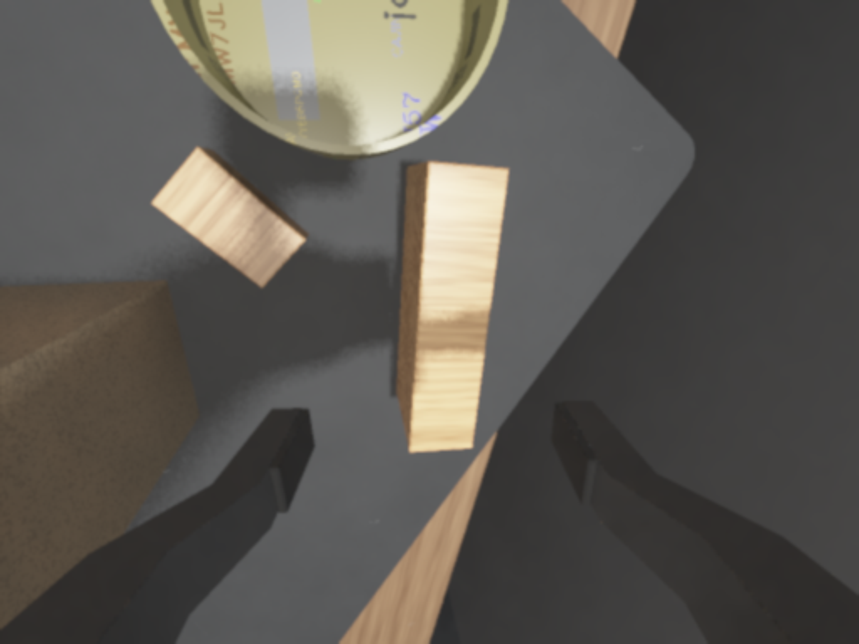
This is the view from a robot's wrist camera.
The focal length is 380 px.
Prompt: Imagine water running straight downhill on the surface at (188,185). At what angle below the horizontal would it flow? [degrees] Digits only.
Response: 0

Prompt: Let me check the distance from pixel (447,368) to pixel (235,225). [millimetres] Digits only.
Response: 119

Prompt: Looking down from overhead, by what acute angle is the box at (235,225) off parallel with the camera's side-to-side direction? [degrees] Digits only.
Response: 45

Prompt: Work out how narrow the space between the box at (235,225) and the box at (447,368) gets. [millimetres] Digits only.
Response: 51

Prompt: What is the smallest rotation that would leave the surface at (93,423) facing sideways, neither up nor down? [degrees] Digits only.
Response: 0

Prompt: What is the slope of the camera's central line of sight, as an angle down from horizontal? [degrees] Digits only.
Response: 67

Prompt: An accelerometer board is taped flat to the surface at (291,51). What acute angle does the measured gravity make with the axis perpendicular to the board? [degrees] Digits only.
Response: 0

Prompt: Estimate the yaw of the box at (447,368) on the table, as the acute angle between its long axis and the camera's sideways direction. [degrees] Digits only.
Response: 86

